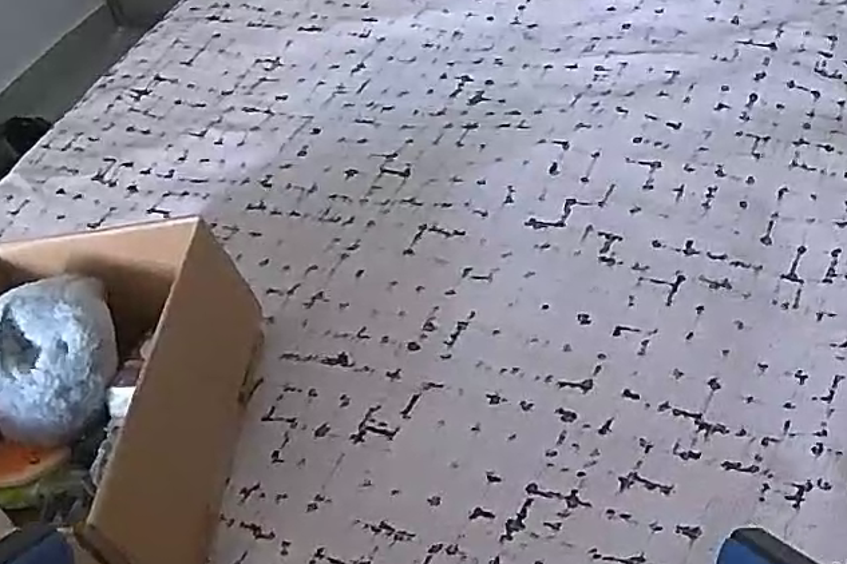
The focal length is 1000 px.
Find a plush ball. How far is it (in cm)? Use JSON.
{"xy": [44, 366], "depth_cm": 50.7}
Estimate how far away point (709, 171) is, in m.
0.58
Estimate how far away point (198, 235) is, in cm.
51.2
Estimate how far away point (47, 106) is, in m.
1.86
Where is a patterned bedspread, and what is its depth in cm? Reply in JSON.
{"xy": [632, 239], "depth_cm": 55.3}
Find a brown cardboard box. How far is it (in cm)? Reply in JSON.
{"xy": [142, 541], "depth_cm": 41.7}
